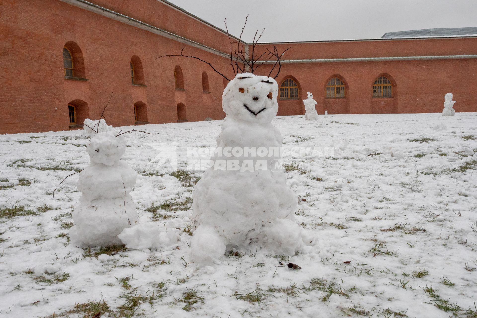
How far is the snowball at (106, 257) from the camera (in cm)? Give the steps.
Opposite edges: (98, 255), (111, 259)
Real size ≈ 11.6 cm
Size in the image = sqrt((111 - 98)^2 + (259 - 255)^2) = 14 px
Focal length ≈ 310 px
Depth = focal length * real size / size in the image = 310 * 11.6 / 14 = 256.9 cm
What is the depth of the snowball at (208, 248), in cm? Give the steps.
Opposite edges: (208, 226), (208, 265)
Real size ≈ 32.9 cm
Size in the image = 265 - 226 = 39 px
Depth = focal length * real size / size in the image = 310 * 32.9 / 39 = 261.5 cm
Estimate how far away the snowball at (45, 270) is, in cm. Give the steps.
Opposite edges: (33, 272), (60, 266)
Real size ≈ 22.1 cm
Size in the image = sqrt((60 - 33)^2 + (272 - 266)^2) = 28 px
Depth = focal length * real size / size in the image = 310 * 22.1 / 28 = 244.7 cm
